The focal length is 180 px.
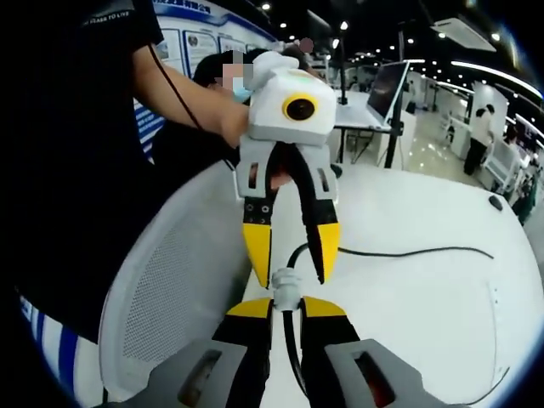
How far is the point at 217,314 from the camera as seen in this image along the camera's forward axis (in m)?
0.254

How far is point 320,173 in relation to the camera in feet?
0.521

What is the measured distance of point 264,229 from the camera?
135 mm

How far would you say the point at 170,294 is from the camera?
20.9 centimetres

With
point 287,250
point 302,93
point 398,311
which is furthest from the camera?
point 287,250

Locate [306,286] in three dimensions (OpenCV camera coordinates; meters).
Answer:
(0.045, 0.127, 0.282)

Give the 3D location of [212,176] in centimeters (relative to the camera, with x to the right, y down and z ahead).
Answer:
(-12.4, -6.4, 31.4)

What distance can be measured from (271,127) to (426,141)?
4.313m

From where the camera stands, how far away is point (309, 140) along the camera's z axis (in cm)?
15.9

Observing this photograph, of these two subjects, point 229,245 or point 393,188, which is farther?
point 393,188

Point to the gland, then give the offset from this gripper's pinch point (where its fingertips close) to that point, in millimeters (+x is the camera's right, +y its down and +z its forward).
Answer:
[285,285], offset (0, -11, -9)

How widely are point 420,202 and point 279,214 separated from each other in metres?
0.407

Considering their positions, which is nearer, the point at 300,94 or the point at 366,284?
the point at 300,94

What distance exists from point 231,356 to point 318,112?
16.1 cm

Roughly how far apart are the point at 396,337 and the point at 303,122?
325mm

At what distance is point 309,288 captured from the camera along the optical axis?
279 mm

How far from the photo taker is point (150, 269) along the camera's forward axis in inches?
7.75

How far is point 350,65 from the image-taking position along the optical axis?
3.427 meters
